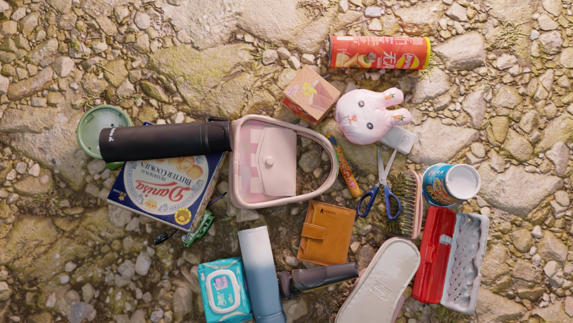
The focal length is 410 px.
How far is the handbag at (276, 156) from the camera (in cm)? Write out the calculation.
Edge pixels: (228, 162), (338, 162)
Actual span: about 23.4 cm
Span in the image = 338 - 228 = 110 px
Depth = focal length * actual span / span in the image = 410 * 23.4 / 110 = 87.2 cm
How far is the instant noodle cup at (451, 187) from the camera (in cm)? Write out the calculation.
Edge pixels: (422, 184), (480, 184)
Actual span: about 12.1 cm
Span in the image = 480 - 422 = 58 px
Depth = focal length * actual span / span in the image = 410 * 12.1 / 58 = 85.5 cm
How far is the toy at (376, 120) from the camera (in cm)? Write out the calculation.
Edge pixels: (334, 116), (411, 116)
Actual span: about 16.3 cm
Span in the image = 411 - 334 = 77 px
Depth = focal length * actual span / span in the image = 410 * 16.3 / 77 = 86.8 cm
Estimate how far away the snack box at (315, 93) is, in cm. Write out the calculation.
Edge pixels: (291, 81), (329, 111)
Actual span: about 10.4 cm
Span in the image = sqrt((329 - 291)^2 + (111 - 81)^2) = 48 px
Depth = focal length * actual span / span in the image = 410 * 10.4 / 48 = 88.8 cm
